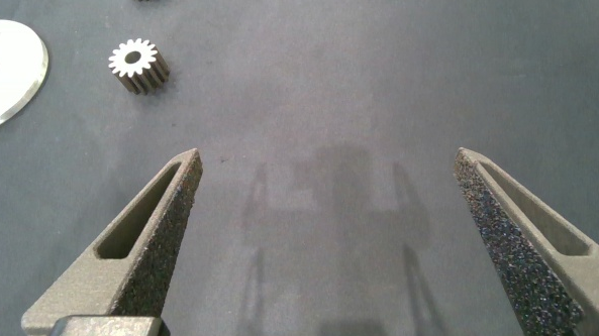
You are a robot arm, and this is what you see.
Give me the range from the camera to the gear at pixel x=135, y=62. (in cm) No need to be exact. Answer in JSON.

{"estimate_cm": 29}

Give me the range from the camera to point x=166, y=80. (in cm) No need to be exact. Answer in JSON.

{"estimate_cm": 30}

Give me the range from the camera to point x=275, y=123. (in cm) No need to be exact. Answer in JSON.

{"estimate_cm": 27}

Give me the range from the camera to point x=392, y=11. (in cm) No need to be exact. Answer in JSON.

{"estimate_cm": 31}

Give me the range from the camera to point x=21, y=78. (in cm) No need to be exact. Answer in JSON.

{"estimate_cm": 30}

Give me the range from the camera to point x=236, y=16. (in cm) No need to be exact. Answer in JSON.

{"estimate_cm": 33}

